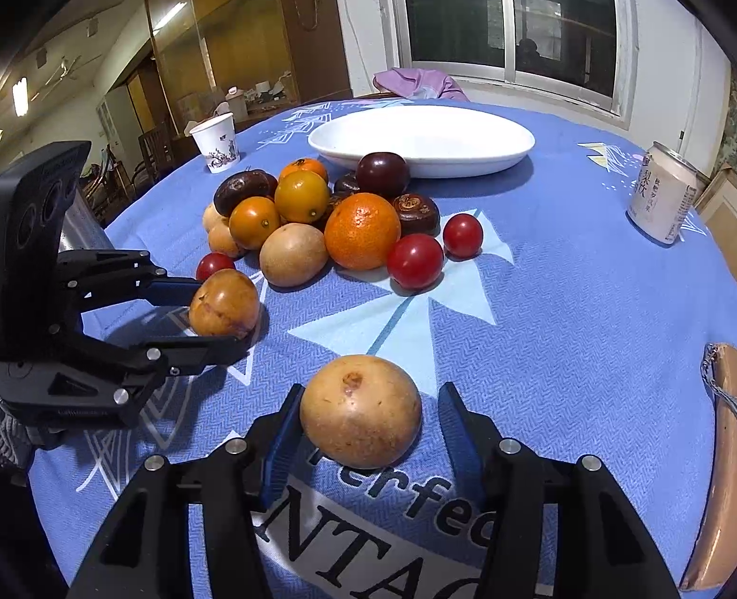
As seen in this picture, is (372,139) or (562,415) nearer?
(562,415)

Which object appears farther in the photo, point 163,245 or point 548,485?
point 163,245

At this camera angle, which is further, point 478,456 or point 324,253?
point 324,253

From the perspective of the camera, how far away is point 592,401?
105mm

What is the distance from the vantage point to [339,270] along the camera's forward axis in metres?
0.19

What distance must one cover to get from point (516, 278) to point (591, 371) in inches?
2.92

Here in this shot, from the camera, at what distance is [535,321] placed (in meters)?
0.14

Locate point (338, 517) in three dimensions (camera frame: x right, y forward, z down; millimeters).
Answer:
(-12, 90, 83)

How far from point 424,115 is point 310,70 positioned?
1063 mm

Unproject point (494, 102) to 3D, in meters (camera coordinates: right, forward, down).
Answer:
(0.571, 1.038, -0.922)

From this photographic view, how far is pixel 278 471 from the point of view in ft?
0.24

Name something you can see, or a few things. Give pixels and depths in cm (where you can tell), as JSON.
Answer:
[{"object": "brown flat packet", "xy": [724, 462]}, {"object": "tan fruit", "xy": [361, 410], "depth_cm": 8.9}, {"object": "paper cup", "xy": [216, 141], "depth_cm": 34.8}, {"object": "purple cloth", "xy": [415, 84], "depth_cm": 92.8}]

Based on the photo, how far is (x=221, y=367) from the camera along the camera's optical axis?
0.482 ft

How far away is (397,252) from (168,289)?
5.48 inches

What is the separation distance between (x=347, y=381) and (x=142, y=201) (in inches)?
20.14

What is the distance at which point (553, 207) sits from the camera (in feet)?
0.71

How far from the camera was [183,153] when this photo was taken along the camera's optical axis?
1378mm

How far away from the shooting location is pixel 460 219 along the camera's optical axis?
0.17 m
